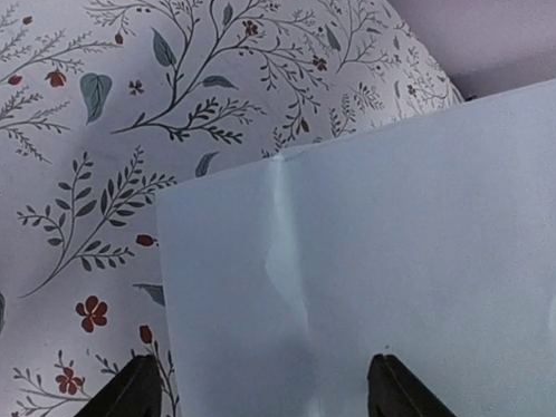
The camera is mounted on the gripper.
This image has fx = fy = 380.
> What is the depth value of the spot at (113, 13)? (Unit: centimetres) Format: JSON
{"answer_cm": 21.2}
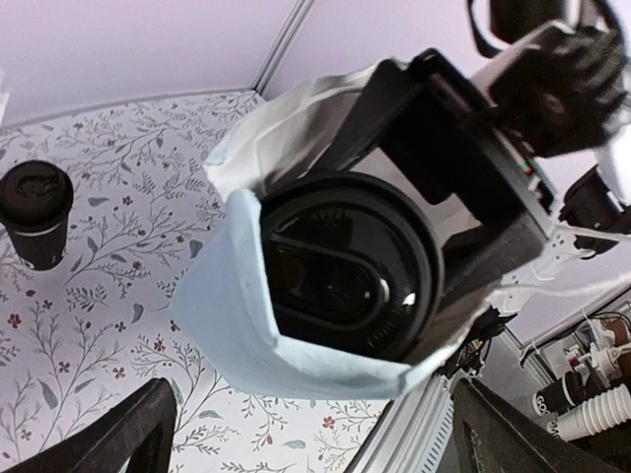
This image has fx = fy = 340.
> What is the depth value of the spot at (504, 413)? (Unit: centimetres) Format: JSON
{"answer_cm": 6.8}
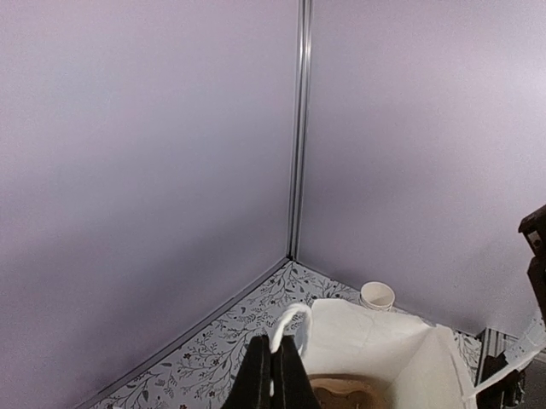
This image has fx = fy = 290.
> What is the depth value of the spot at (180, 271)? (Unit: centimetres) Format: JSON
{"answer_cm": 64.4}
